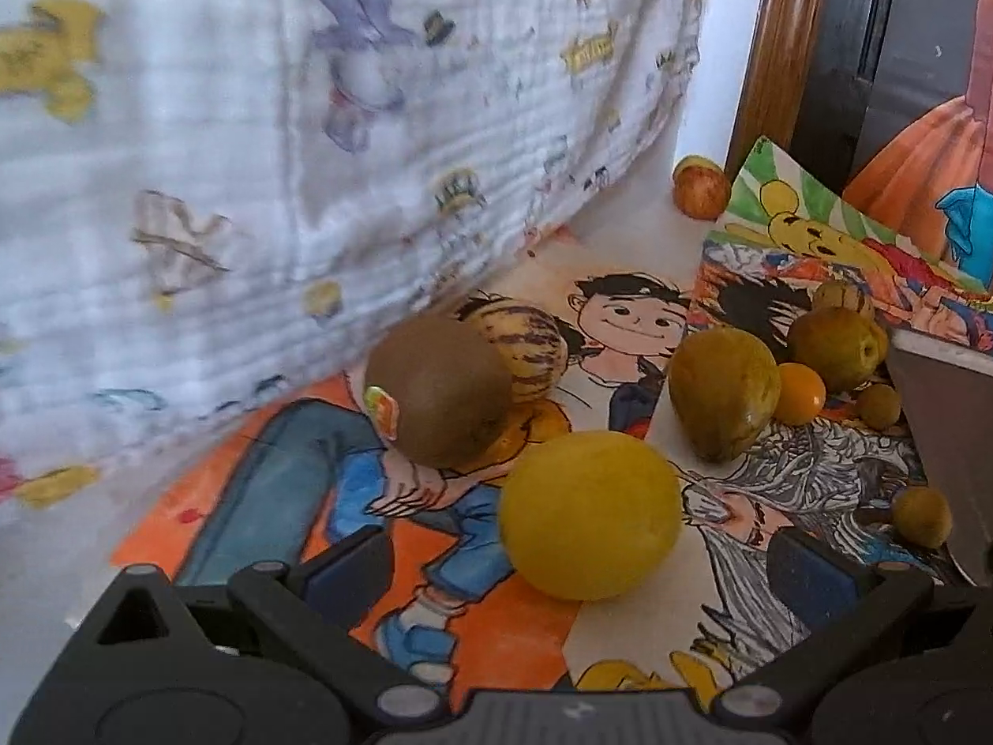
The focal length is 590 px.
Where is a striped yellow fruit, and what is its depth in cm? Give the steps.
Location: (524, 350)
Edges: (495, 300), (554, 387)
Size in pixels = sqrt((554 - 495)**2 + (387 - 300)**2) = 105 px
Physical size ~ 4.7 cm
Depth = focal length * physical size / size in pixels = 590 * 4.7 / 105 = 26.4 cm
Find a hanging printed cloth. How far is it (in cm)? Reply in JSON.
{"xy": [259, 117], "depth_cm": 13.6}
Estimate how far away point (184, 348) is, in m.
0.14
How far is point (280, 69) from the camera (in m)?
0.13
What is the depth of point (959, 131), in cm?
72.0
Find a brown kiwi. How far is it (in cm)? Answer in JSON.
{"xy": [440, 389], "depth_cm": 21.0}
